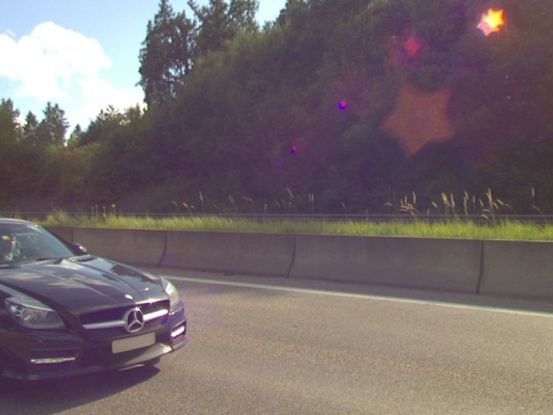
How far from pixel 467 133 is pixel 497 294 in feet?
72.4

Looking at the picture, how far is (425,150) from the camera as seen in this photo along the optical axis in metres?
36.1

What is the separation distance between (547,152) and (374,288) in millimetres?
22513

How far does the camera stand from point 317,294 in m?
10.2

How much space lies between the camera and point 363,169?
123 ft

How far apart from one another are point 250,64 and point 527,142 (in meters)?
17.3

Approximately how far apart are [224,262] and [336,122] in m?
23.0

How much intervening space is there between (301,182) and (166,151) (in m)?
15.2

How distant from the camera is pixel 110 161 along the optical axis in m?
50.9

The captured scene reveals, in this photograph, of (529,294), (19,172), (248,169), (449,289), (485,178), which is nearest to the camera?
(529,294)

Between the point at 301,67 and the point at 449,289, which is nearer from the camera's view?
the point at 449,289

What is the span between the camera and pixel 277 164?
38.1 metres

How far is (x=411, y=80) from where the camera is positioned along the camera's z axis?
34.0m

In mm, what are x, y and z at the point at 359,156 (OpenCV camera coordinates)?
(4992, -3086, 40122)

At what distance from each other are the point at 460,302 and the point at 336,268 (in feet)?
9.12

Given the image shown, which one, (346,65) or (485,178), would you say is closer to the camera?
(485,178)

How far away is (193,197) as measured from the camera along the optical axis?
153 ft

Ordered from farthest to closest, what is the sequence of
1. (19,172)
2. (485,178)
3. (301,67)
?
(19,172)
(301,67)
(485,178)

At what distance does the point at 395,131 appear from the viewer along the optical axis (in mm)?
35880

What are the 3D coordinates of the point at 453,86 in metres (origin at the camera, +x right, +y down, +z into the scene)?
(8.21, -5.51, 30.93)

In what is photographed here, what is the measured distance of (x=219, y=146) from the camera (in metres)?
41.0

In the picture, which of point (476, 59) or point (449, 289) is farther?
point (476, 59)

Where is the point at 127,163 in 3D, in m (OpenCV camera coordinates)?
(-12.09, -3.41, 51.61)
